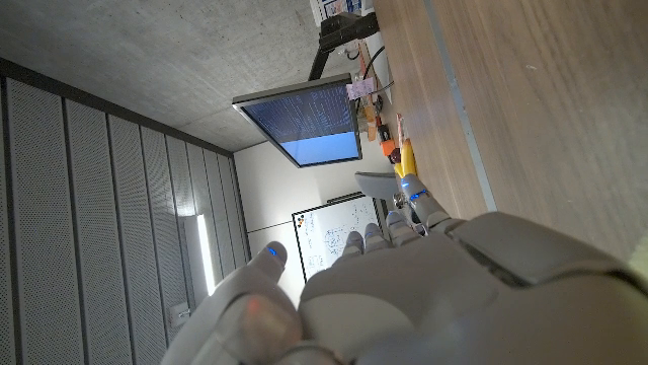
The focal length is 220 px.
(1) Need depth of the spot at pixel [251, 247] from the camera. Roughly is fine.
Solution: About 2.5 m
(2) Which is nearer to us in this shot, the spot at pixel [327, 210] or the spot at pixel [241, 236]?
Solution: The spot at pixel [327, 210]
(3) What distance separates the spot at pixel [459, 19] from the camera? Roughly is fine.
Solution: About 0.2 m
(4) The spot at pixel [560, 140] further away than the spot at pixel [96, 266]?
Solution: No
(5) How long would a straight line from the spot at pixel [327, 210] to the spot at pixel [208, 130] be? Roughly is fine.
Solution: About 1.3 m
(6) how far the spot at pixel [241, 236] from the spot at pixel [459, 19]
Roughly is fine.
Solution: About 2.5 m
